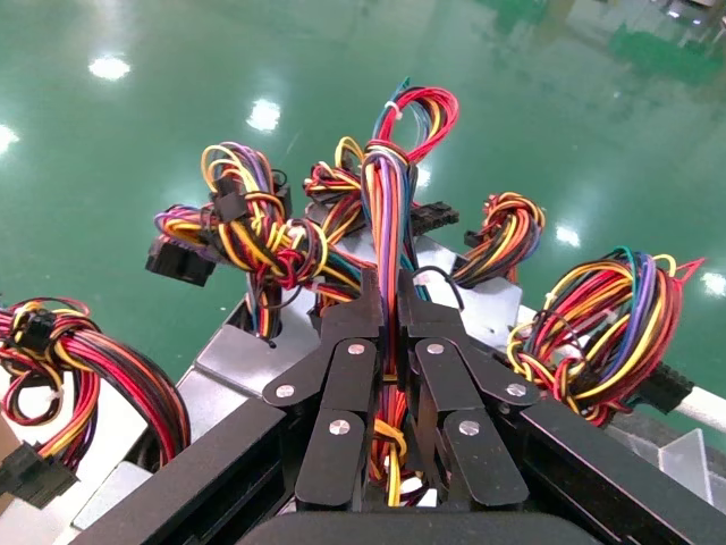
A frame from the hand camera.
Which of these two is further from the camera: the point at (92, 189), the point at (710, 305)?
The point at (710, 305)

the point at (359, 361) further than 0.2 metres from cam
No

The point at (31, 145) vs the point at (128, 469): is the first one nearer the camera?
No

Can you tell how far the point at (665, 307) is from the camera?
Around 0.22 metres

Distance of the point at (229, 72) from the lens?
Around 2.15 metres

Can you estimate how far the point at (92, 189) is from the point at (229, 72)?
Around 0.91 metres

